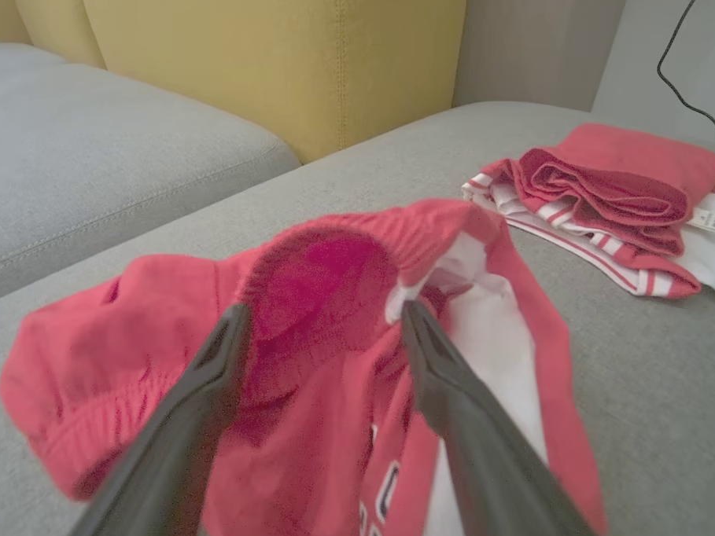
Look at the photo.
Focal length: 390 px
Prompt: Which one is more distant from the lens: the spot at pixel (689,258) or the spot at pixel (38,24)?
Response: spot at pixel (38,24)

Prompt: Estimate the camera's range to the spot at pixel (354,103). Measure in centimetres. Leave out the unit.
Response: 57.2

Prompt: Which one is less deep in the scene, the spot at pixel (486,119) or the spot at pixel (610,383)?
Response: spot at pixel (610,383)

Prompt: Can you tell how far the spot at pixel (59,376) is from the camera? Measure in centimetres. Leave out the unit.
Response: 10.1

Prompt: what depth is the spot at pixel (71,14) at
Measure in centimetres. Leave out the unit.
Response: 117.2

